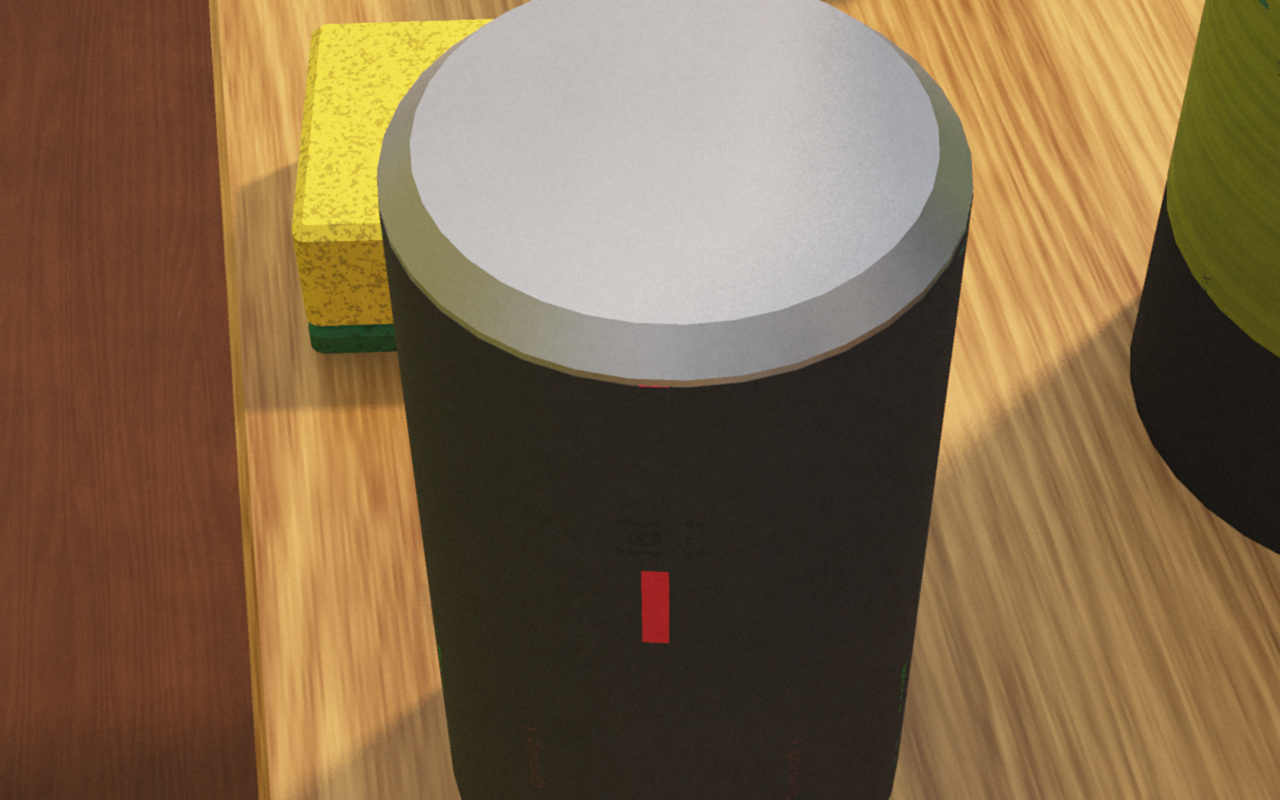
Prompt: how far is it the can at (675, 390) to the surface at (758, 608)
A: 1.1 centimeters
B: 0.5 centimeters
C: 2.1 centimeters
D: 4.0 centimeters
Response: D: 4.0 centimeters

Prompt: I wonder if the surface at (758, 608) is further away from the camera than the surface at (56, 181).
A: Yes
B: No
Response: B: No

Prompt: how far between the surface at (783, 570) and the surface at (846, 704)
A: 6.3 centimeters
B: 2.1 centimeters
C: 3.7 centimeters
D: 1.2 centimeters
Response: C: 3.7 centimeters

